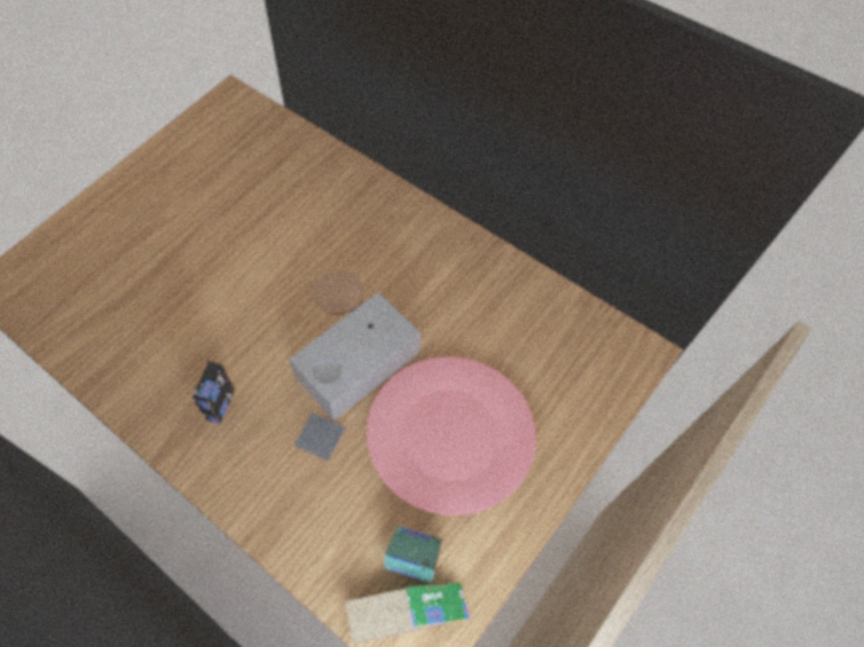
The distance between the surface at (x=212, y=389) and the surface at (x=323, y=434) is 19.1 cm.
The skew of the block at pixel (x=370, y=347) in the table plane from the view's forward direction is 42 degrees.
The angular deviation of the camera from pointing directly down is 30 degrees.
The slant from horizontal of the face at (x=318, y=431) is 0 degrees.
